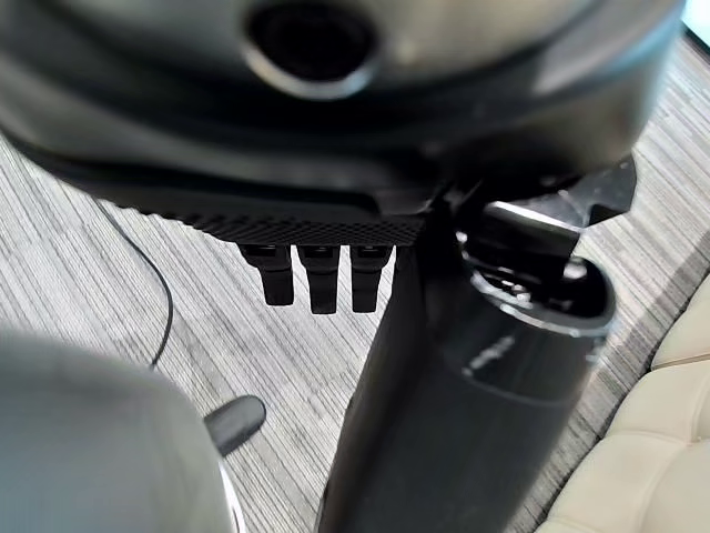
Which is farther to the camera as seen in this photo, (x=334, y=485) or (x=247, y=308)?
(x=247, y=308)

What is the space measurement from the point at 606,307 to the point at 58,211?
0.906 m

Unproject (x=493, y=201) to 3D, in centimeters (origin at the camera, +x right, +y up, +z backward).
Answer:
(2.2, 1.4, -6.2)

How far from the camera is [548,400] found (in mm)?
63

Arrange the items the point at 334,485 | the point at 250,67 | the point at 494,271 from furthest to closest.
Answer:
the point at 334,485 > the point at 494,271 > the point at 250,67

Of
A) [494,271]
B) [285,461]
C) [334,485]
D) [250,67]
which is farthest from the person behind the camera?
[285,461]

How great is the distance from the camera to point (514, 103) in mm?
49

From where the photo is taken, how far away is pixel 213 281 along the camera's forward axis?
665mm

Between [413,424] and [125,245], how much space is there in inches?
30.62

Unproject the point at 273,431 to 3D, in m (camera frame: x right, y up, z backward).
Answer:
(-0.174, -0.271, -0.601)

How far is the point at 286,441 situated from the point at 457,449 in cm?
61.4

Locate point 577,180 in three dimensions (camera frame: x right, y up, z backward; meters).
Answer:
(0.038, 0.018, -0.063)

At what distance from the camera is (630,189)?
6.8 centimetres

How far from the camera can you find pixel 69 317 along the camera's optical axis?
2.015 feet

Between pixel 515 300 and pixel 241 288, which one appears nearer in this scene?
pixel 515 300

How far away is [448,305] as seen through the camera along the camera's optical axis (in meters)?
0.063

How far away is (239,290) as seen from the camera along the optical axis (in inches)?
26.22

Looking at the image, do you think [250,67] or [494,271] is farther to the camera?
[494,271]

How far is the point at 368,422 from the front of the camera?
8.6 centimetres

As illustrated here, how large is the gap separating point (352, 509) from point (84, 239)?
800 millimetres

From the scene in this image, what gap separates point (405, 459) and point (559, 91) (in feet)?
0.251

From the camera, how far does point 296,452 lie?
0.599 metres

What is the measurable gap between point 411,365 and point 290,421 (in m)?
0.612
